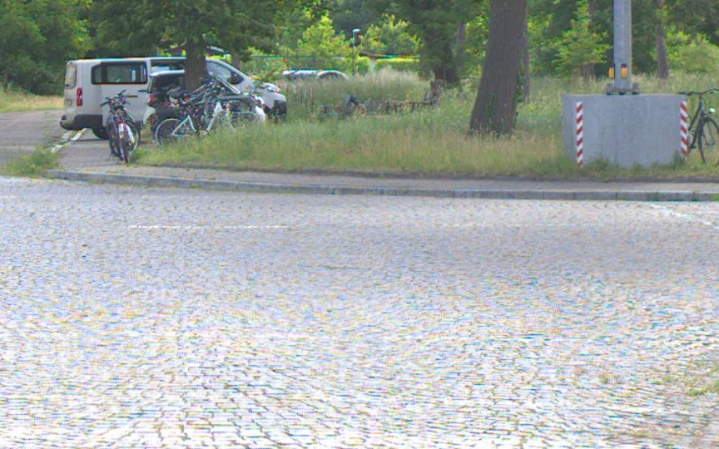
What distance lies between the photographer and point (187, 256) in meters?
22.5

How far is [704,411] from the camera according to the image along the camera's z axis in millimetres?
13232

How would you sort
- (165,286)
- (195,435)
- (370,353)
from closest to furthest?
(195,435)
(370,353)
(165,286)

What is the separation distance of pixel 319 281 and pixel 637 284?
227 centimetres

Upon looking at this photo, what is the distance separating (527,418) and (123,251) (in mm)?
10681

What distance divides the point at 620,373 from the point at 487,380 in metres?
0.81

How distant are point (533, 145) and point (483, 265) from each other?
69.1 ft

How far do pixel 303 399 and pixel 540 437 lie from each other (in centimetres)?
145

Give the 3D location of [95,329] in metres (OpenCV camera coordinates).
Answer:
(-1.51, 0.60, 16.28)

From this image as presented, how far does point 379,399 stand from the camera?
1310cm

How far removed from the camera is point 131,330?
1626cm

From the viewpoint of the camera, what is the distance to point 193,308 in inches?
695

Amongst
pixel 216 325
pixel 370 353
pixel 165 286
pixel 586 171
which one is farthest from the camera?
pixel 586 171

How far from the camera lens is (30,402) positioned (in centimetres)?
1285

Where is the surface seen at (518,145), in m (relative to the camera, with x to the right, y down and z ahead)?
(2.36, -1.17, 42.39)

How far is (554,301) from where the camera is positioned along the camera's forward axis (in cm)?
1856

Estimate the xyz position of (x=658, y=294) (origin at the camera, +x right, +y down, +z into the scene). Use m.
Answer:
(2.01, 0.47, 19.35)

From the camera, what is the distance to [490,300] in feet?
61.1

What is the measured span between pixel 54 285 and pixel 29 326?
3.16 metres

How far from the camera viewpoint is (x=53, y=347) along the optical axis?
15.2m

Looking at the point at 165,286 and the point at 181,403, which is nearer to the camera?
the point at 181,403

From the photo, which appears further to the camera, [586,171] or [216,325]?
[586,171]
